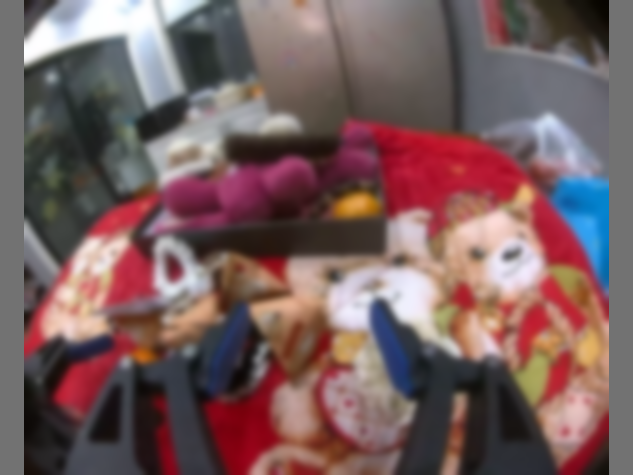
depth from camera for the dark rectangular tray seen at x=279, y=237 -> 7.5 inches
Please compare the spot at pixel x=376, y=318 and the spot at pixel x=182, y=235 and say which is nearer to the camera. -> The spot at pixel x=376, y=318
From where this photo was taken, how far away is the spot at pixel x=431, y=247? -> 7.1 inches
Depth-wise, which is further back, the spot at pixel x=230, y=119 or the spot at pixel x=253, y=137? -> The spot at pixel x=230, y=119
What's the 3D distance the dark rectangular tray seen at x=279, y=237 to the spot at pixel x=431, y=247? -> 5.1 inches
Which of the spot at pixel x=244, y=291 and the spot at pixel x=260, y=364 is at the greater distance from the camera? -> The spot at pixel x=244, y=291
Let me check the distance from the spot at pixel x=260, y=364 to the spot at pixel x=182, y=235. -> 6.1 inches
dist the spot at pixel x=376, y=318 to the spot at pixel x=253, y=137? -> 7.5 inches
